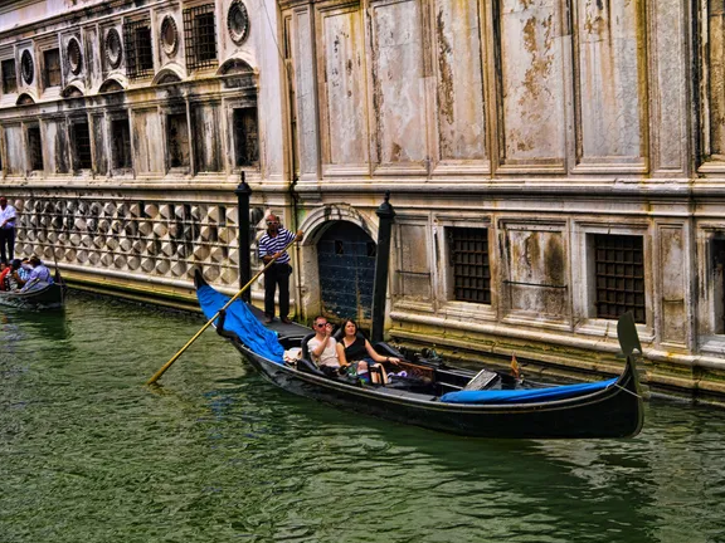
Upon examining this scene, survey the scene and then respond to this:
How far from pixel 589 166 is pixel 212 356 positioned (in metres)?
5.40

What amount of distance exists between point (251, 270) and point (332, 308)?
1.66 m

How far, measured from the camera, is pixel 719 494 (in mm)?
8740

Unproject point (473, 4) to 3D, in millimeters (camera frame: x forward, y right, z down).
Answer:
(12925, 1169, -2808)

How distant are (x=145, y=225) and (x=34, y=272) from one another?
1.89 metres

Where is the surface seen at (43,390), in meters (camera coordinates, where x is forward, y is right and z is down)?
(13.30, -3.44, 1.28)

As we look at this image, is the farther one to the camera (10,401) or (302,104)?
(302,104)

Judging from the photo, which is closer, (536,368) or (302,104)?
(536,368)

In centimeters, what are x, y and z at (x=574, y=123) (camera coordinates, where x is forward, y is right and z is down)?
(1198, 206, -144)

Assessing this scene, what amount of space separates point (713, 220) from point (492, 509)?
3602 millimetres

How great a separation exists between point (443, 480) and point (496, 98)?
4.82m

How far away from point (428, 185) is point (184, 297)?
20.8 ft

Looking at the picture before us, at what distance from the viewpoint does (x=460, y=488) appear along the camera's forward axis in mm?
9302

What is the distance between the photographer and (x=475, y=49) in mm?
13019

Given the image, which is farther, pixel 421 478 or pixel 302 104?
pixel 302 104

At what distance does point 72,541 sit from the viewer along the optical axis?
8579mm

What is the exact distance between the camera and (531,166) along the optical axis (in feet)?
40.9

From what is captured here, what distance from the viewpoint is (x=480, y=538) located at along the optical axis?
8177 mm

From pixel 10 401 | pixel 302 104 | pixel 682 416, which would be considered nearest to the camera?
pixel 682 416

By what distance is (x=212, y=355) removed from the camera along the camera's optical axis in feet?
49.0

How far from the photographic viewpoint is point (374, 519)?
8656mm

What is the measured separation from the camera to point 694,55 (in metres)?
10.7

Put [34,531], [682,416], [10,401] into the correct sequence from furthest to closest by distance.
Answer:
1. [10,401]
2. [682,416]
3. [34,531]
